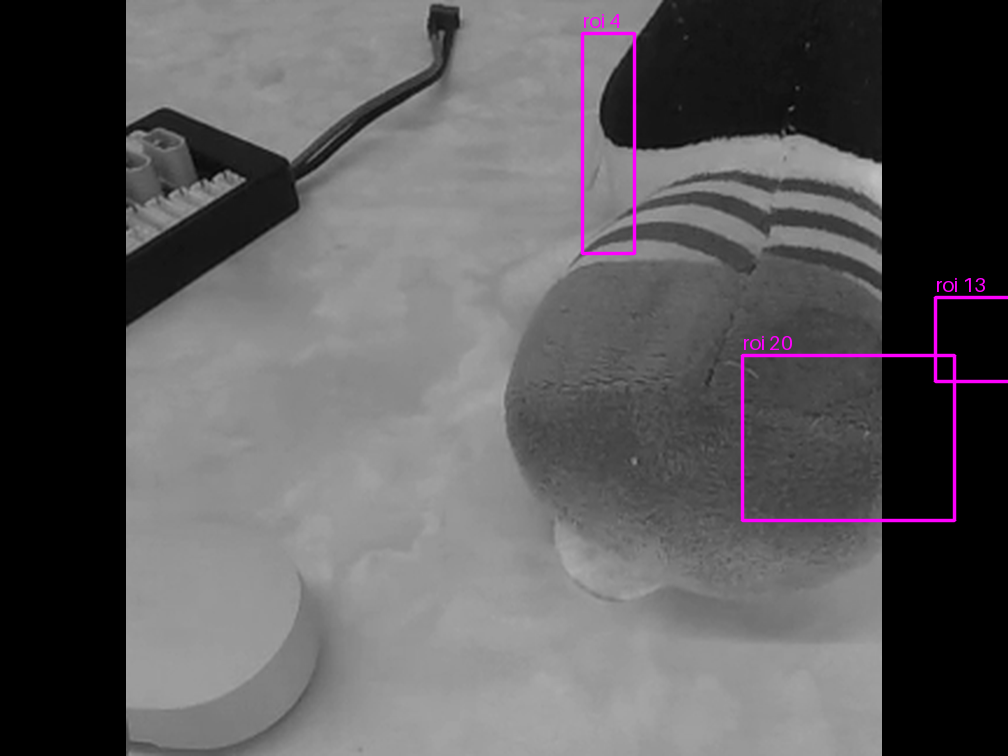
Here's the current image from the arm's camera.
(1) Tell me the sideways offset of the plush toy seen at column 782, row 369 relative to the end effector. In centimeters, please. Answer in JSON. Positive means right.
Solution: {"right_cm": 3.7}
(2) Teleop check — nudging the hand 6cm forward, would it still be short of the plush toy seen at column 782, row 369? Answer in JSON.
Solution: {"value": true}
